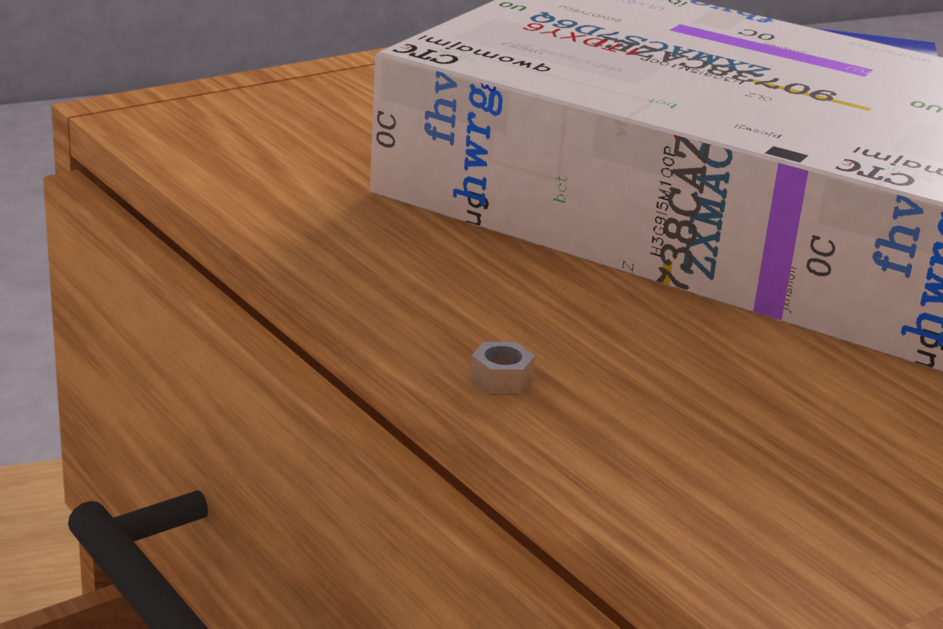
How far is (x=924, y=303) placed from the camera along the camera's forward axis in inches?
14.98

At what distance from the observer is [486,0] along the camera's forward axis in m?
4.391

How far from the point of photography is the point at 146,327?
1.472 feet

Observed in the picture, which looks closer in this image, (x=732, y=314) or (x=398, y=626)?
(x=398, y=626)

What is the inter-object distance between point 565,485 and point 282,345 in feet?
0.339

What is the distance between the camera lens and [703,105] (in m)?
0.416

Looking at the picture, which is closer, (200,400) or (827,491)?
(827,491)

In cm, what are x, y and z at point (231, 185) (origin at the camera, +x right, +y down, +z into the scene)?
(-6.9, -3.7, 45.5)

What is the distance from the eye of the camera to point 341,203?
1.475 ft

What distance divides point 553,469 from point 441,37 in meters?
0.162

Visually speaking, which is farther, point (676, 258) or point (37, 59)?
point (37, 59)

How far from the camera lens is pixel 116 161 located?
469mm

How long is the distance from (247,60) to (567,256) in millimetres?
3832

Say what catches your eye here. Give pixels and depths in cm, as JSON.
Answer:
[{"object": "nut", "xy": [502, 367], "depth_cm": 36.0}]

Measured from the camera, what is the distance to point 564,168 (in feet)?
1.374

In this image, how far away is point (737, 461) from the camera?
345 mm

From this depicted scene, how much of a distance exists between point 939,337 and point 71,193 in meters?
0.256

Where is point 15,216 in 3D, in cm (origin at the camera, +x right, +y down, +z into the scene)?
(-96.7, -20.7, 336.5)
